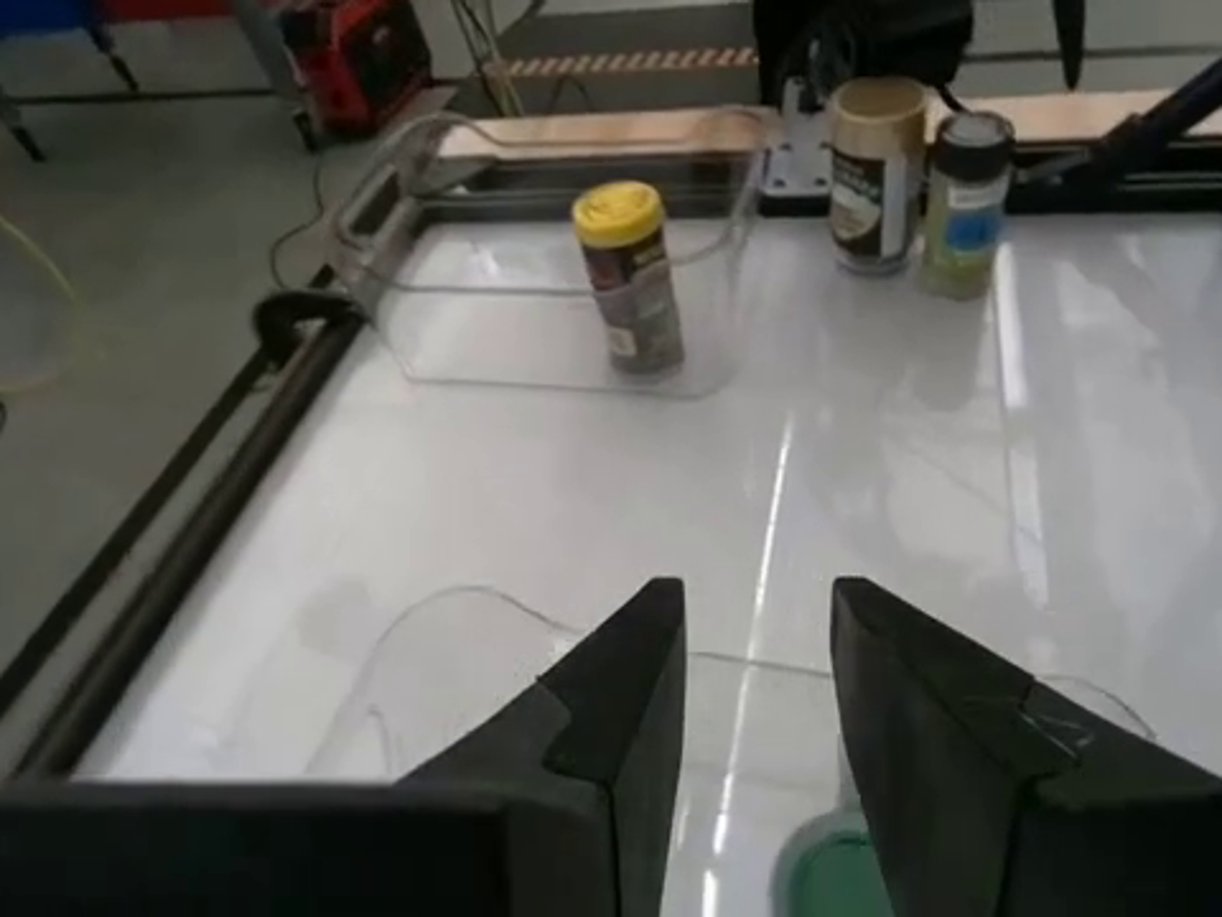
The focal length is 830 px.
The camera sees the lid at (973, 143) at a depth of 18 inches.
